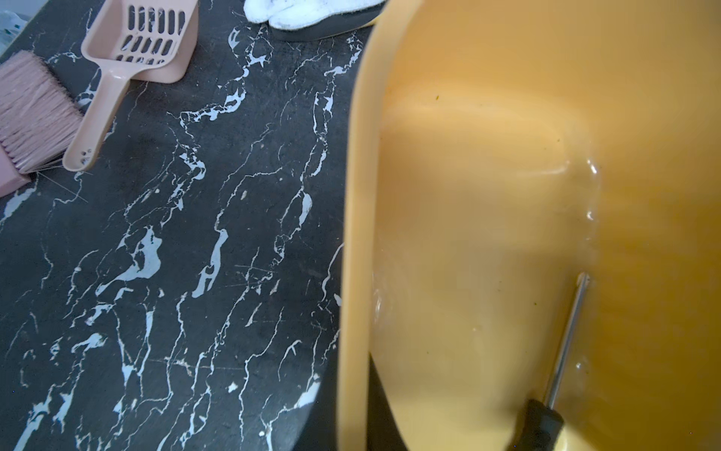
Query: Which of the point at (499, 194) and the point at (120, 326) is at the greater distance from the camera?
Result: point at (120, 326)
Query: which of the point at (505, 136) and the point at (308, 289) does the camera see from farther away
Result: point at (308, 289)
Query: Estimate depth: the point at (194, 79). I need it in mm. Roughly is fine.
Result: 249
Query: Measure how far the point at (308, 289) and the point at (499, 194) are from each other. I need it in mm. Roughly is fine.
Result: 142
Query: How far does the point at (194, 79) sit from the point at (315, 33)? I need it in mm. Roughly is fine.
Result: 127
